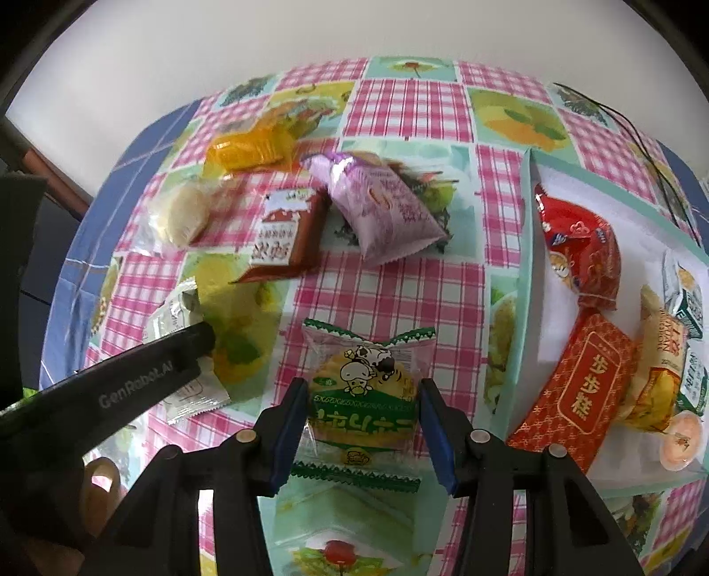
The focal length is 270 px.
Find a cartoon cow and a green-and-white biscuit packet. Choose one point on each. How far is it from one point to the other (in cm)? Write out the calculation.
Cartoon cow: pixel (380, 359), depth ~ 11.4 cm
Green-and-white biscuit packet: pixel (205, 392), depth ~ 14.1 cm
Offset in the image plane ~ 10.6 cm
Depth offset = 14.1 - 11.4 = 2.7 cm
Distance = sqrt(offset in the image plane**2 + depth offset**2) = sqrt(10.6**2 + 2.7**2) = 10.9 cm
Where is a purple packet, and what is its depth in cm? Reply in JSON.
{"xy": [392, 224], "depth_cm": 14.1}
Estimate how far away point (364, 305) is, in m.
0.169
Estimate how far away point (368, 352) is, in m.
0.115
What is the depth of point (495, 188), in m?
0.179
